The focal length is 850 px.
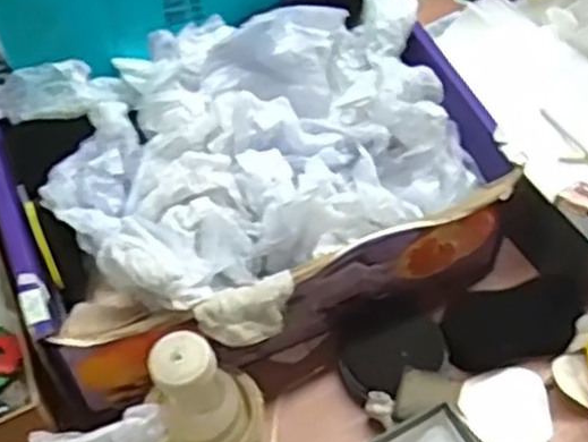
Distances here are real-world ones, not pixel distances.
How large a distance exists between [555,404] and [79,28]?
53.0 centimetres

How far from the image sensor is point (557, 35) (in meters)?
0.902

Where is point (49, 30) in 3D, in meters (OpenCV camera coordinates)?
(-0.211, -0.167, 0.774)

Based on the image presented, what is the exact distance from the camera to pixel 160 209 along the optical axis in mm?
659

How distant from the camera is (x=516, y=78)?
87.6 centimetres

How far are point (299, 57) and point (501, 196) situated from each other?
0.668 feet

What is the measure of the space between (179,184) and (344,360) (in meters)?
0.209

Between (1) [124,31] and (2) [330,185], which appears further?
(1) [124,31]

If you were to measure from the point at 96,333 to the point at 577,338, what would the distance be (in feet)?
1.329

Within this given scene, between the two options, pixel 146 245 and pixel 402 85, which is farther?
pixel 402 85

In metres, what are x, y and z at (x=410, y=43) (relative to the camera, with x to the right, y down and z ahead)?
(0.110, -0.167, 0.794)

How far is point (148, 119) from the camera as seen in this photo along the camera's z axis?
0.685 m

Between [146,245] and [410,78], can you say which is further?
[410,78]

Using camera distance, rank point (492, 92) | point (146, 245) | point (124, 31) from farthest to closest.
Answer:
point (492, 92) > point (124, 31) > point (146, 245)

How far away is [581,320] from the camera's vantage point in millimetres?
722

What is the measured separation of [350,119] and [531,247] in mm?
220

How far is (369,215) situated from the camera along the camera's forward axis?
66.5 cm

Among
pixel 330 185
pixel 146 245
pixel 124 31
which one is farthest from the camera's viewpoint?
pixel 124 31

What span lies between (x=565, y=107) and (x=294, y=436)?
0.436 metres

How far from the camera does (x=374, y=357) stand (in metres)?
0.719

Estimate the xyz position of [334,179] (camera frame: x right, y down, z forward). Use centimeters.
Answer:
(3.4, -3.4, 69.6)

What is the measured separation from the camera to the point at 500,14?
0.880 m

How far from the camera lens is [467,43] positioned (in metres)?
0.885
